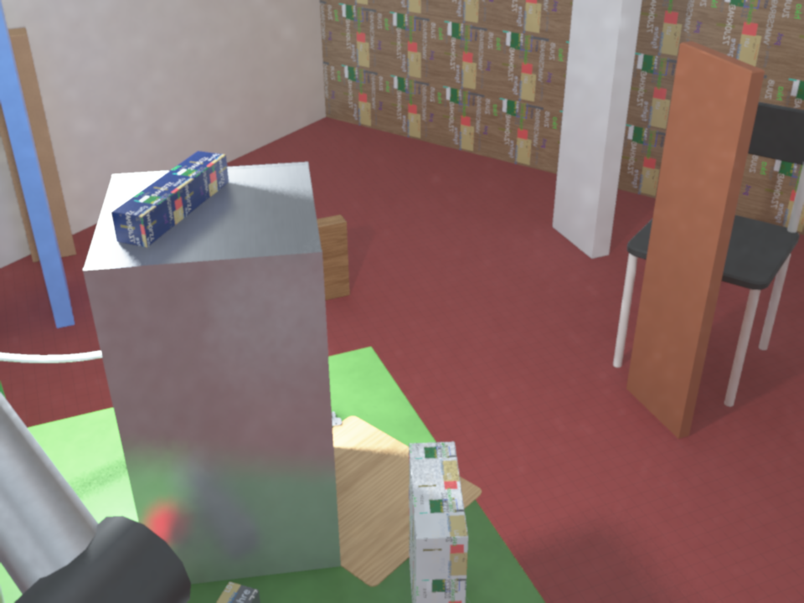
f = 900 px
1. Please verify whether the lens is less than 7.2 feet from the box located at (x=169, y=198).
yes
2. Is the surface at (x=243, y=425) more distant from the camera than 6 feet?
no
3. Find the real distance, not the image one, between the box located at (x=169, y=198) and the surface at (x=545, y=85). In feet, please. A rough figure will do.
11 feet
